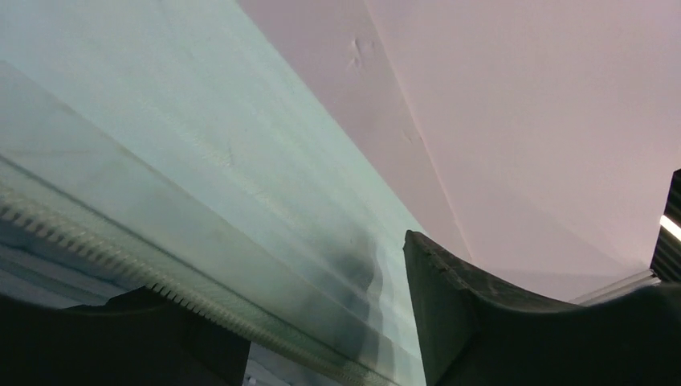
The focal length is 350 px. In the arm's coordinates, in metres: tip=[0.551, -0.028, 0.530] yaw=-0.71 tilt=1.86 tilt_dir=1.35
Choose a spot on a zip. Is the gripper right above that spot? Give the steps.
Zip: pixel (119, 256)
Going straight down, the gripper lands at: (333, 236)
Offset right in the image ≈ -0.048 m
Offset up in the image ≈ -0.072 m
Image right, in the arm's axes = (cos(yaw), sin(yaw)) = (cos(-0.71), sin(-0.71)) = (0.758, -0.652)
Image up, in the arm's axes = (-sin(yaw), cos(yaw)) = (0.652, 0.758)
Move = offset right × image right + offset up × image up = -0.048 × (0.758, -0.652) + (-0.072) × (0.652, 0.758) = (-0.083, -0.023) m
New position = tip + move = (0.551, -0.028) + (-0.083, -0.023) = (0.468, -0.051) m
Distance to move = √((-0.083)² + (-0.023)²) = 0.086 m
Lined up (within 0.02 m)? 0.086 ≥ 0.02, so no
